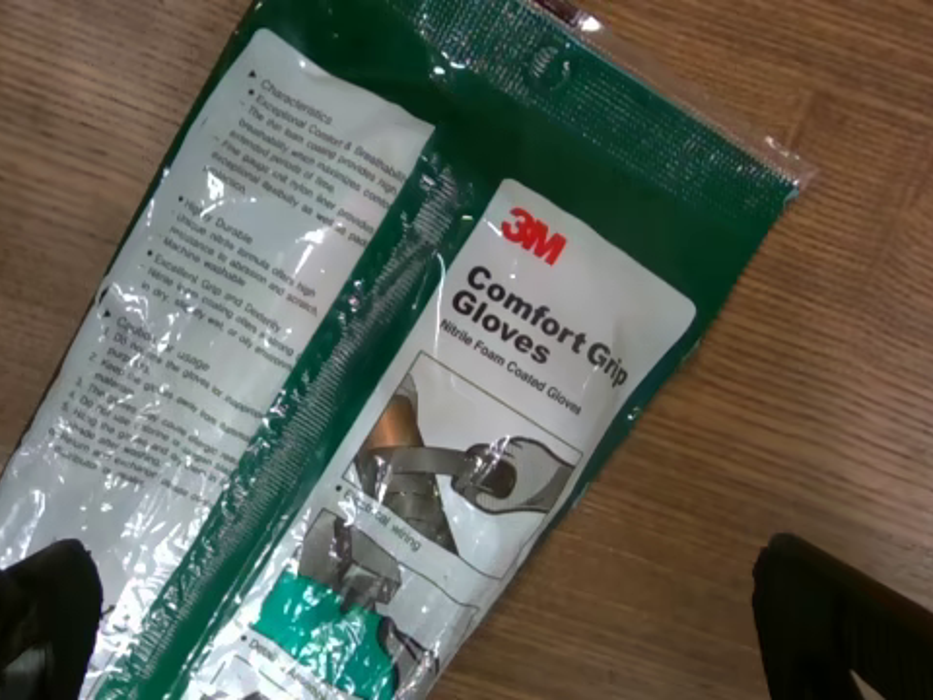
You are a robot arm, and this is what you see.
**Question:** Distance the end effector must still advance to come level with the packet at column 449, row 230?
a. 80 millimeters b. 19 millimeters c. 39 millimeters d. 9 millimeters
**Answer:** a

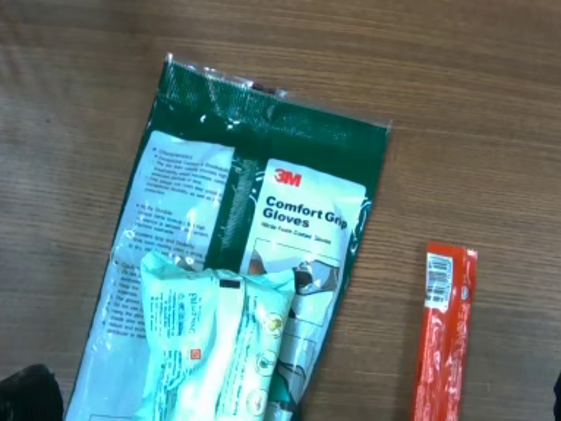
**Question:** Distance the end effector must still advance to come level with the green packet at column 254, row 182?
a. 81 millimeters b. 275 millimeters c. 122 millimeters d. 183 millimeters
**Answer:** d

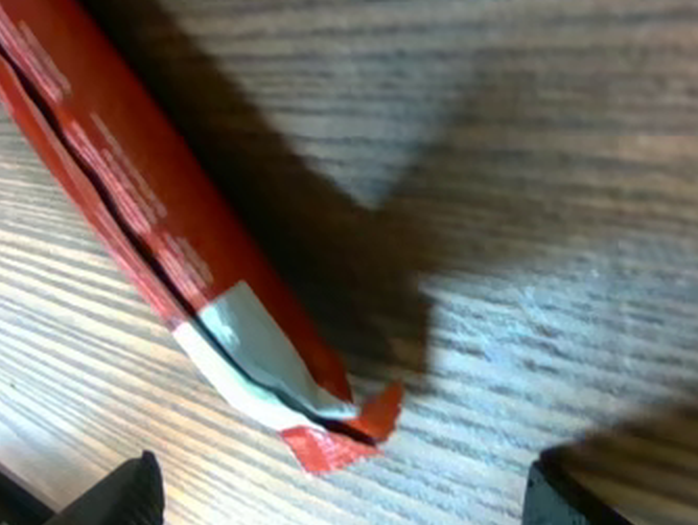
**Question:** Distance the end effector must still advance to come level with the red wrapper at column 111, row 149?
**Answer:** 13 millimeters

